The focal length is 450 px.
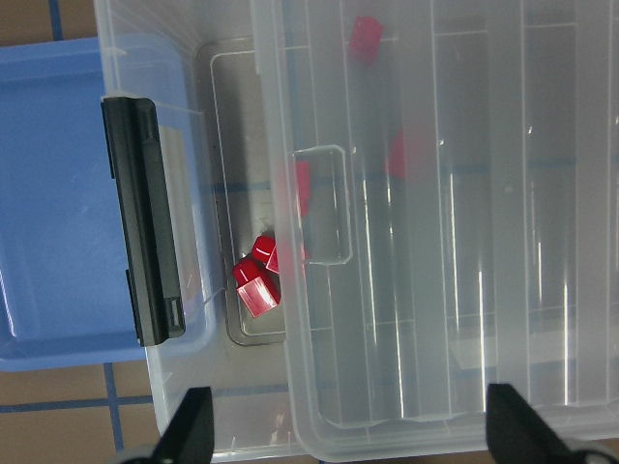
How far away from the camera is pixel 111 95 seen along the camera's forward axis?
0.306 m

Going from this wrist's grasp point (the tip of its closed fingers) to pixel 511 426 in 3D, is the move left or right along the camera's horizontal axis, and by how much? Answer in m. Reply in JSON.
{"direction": "right", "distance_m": 0.044}

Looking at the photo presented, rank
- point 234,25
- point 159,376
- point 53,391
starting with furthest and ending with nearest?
point 53,391, point 234,25, point 159,376

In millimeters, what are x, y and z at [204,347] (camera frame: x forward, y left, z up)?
(444, 106, -113)

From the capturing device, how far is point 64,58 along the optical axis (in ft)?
1.460

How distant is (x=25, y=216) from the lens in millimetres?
488

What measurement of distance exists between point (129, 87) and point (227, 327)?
0.933 feet

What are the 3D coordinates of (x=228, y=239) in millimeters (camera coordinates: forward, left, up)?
(495, 92, -6)

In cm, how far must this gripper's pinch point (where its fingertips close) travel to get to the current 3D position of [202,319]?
30.8

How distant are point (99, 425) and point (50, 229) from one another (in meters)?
0.239

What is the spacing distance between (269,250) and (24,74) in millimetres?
310

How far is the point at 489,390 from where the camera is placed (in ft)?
0.467

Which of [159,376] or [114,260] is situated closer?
[159,376]

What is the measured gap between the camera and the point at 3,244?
0.492m

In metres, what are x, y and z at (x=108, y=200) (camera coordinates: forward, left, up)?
(0.487, 0.221, 0.036)

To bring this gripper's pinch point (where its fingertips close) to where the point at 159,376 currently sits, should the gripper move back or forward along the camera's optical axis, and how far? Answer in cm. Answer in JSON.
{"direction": "forward", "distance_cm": 17.6}

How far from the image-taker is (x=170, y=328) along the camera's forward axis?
1.107 feet

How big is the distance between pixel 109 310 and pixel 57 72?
0.260m

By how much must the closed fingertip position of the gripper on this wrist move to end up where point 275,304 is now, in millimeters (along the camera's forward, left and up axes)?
(313, 51, -18)

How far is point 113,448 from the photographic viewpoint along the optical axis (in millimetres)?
536

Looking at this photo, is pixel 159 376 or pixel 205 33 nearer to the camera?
pixel 159 376

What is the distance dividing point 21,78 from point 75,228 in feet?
0.538

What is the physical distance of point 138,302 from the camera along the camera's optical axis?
12.71 inches

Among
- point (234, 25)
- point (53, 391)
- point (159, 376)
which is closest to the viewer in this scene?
point (159, 376)

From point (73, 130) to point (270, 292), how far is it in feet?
0.890

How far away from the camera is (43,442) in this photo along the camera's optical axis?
533 mm
